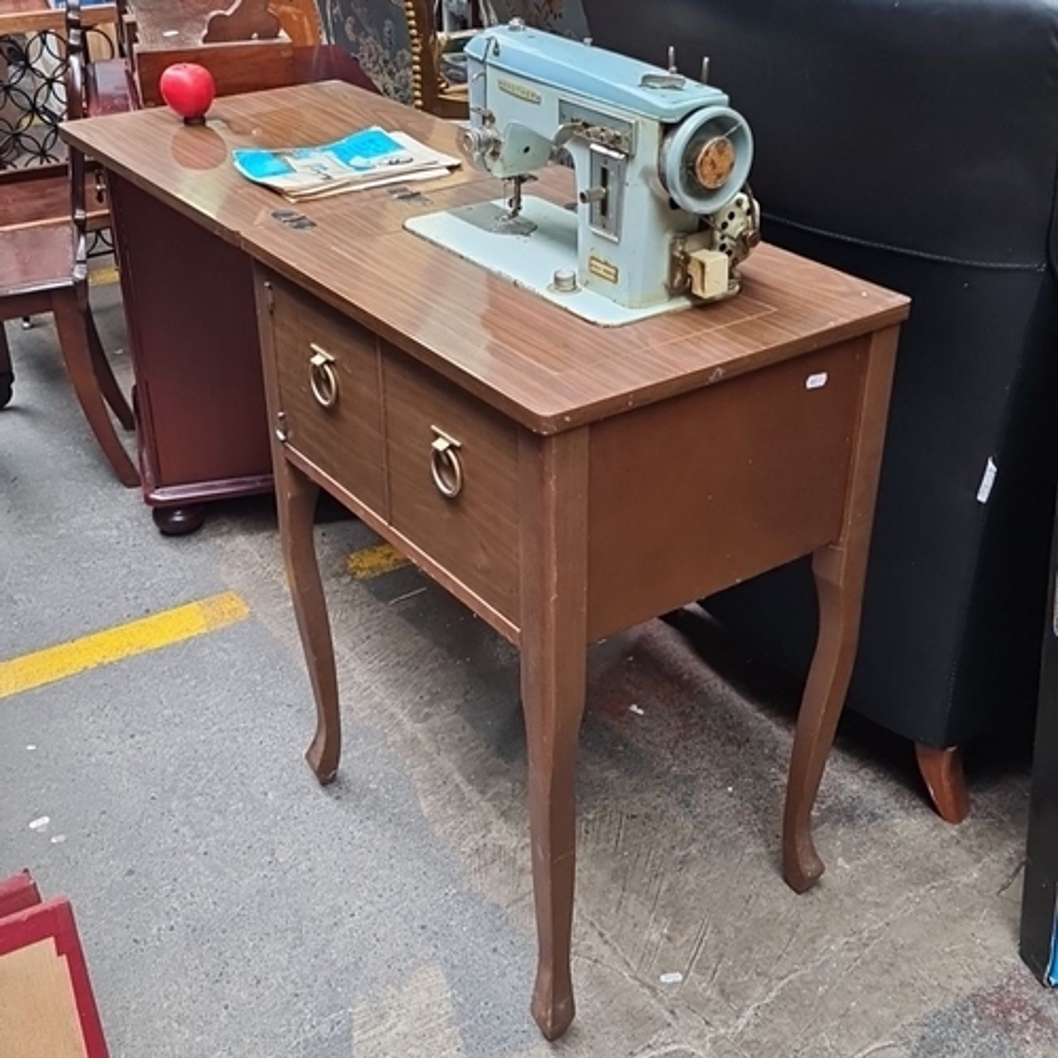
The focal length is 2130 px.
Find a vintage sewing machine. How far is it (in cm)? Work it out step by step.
Position in the image: (623, 176)
Opposite edges: (470, 92), (737, 265)
Apparent size = √((737 - 470)² + (265 - 92)²) = 318 px
True size ≈ 32.8 cm
Depth = focal length · true size / apparent size = 2130 · 32.8 / 318 = 219.7 cm
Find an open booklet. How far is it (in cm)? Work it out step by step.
Position in the image: (343, 163)
Opposite edges: (240, 172), (458, 159)
Apparent size = √((458 - 240)² + (172 - 159)²) = 218 px
True size ≈ 27.0 cm
Depth = focal length · true size / apparent size = 2130 · 27.0 / 218 = 263.8 cm
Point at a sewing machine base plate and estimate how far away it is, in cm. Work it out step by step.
Position in the image: (530, 254)
Opposite edges: (415, 216), (688, 307)
Apparent size = √((688 - 415)² + (307 - 216)²) = 288 px
True size ≈ 31.8 cm
Depth = focal length · true size / apparent size = 2130 · 31.8 / 288 = 235.2 cm
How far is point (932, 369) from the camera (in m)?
2.472
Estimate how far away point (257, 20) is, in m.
3.319
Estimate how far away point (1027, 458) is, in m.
2.468
